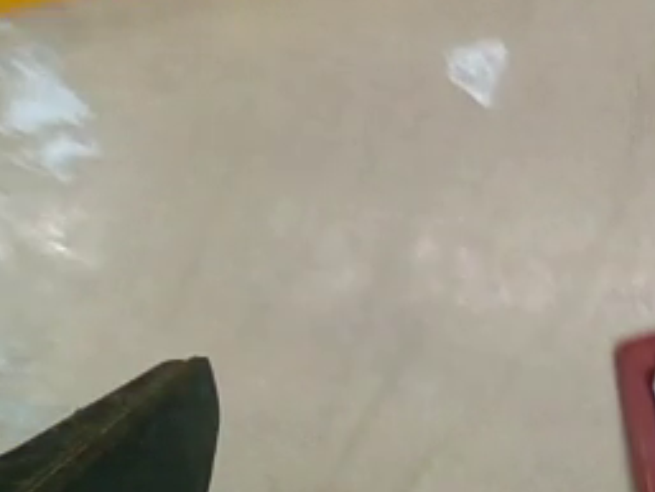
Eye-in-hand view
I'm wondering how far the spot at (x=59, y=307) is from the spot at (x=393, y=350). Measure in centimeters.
8.9 cm
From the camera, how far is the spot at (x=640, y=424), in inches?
12.8 in
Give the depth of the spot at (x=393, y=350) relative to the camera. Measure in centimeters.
31.3 cm
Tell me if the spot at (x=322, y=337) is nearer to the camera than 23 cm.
No
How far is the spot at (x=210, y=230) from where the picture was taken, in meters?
0.297 m
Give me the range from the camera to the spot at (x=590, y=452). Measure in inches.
13.0 in
